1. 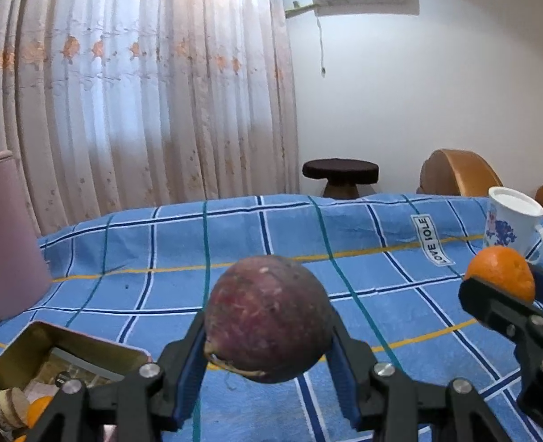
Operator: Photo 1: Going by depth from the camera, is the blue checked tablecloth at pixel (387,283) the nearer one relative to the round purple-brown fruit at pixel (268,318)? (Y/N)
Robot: N
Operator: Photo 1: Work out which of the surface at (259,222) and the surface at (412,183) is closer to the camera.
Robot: the surface at (259,222)
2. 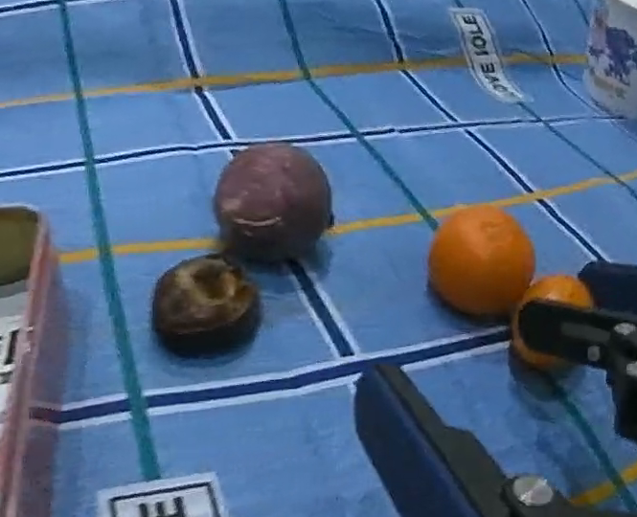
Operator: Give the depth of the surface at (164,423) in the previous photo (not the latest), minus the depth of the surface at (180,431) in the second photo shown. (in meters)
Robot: -0.126 meters
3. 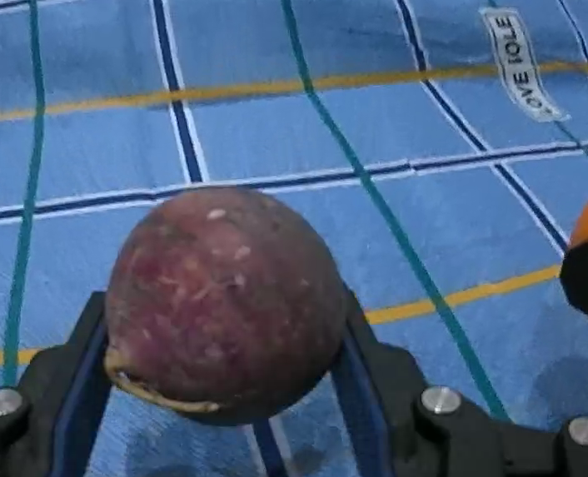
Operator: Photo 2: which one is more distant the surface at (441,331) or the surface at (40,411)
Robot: the surface at (441,331)
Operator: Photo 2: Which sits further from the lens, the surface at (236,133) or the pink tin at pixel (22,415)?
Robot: the surface at (236,133)
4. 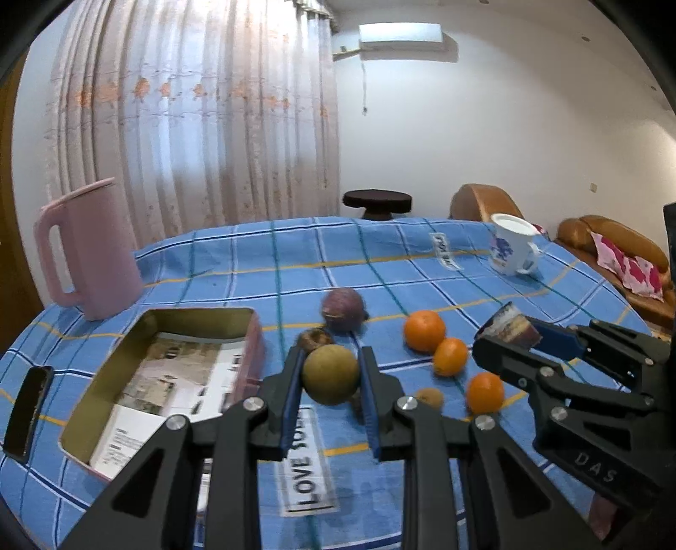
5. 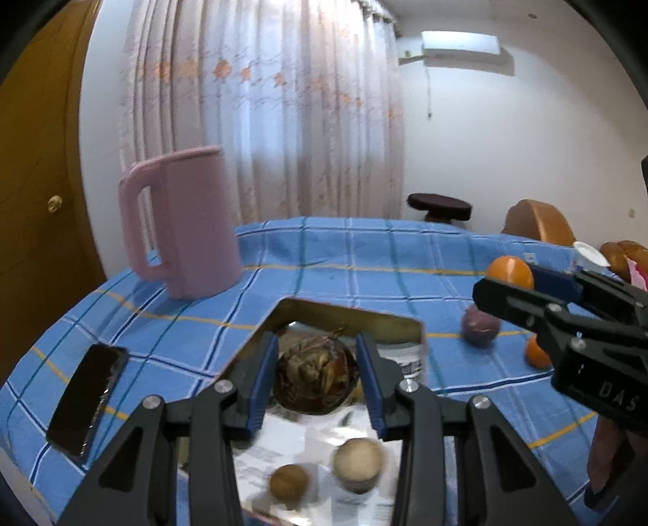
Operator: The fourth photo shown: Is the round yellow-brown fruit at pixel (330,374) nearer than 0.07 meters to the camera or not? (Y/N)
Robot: N
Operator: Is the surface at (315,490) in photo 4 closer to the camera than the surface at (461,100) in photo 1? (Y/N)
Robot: Y
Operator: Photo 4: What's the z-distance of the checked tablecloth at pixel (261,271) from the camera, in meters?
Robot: 0.418 meters
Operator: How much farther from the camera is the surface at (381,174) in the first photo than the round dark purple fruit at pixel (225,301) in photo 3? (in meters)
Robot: 2.288 meters
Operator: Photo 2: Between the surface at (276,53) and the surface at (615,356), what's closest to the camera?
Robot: the surface at (615,356)
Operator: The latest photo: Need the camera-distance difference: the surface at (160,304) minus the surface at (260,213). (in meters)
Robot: -0.910 meters
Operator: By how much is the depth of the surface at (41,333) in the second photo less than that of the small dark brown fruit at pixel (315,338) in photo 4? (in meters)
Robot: 0.090 meters
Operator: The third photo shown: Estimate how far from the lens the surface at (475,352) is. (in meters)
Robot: 0.174 meters
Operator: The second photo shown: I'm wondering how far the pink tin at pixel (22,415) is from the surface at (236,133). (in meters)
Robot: 0.227 meters
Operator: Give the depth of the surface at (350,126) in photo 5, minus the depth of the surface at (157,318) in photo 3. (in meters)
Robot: 1.421 meters
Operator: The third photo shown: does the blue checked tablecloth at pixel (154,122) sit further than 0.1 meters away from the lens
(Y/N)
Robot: Y
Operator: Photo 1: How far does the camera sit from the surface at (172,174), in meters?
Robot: 1.311 meters
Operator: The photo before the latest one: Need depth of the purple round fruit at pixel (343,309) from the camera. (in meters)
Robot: 0.269 meters
